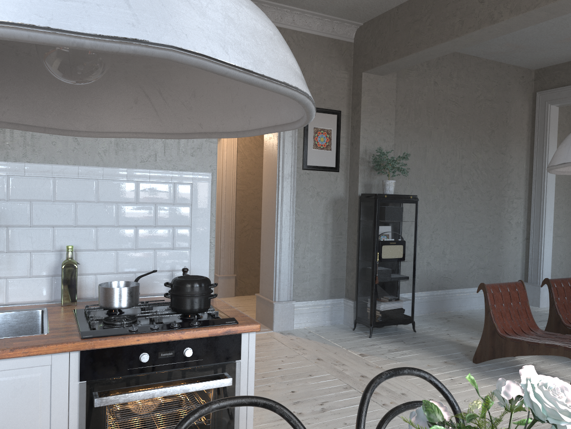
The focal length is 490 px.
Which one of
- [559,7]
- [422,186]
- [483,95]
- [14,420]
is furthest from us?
[483,95]

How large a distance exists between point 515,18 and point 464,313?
3813 mm

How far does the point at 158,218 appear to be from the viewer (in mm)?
2598

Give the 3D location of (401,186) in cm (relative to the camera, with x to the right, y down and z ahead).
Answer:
(113, -33, 591)

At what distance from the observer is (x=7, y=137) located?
7.54ft

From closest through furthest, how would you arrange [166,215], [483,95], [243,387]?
[243,387], [166,215], [483,95]

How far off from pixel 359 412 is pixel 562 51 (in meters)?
6.22

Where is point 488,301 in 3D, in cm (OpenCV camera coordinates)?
(154, 74, 420)

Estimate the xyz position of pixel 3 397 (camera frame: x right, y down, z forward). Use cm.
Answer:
(-104, 63, 169)

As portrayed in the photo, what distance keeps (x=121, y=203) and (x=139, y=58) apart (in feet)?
7.06

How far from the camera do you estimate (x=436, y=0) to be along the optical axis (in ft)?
14.3

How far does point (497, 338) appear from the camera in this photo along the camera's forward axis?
411 centimetres

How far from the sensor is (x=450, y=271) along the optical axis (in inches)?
250

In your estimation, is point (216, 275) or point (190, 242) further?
point (216, 275)

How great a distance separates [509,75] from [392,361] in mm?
4460

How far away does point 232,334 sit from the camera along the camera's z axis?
2.06 metres

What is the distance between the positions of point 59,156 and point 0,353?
1070 millimetres

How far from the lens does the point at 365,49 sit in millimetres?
5297

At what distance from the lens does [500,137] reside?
6684 mm

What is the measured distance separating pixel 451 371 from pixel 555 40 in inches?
159

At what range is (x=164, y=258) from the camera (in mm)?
2623

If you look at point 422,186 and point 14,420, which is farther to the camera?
point 422,186

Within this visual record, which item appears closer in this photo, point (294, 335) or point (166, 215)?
point (166, 215)
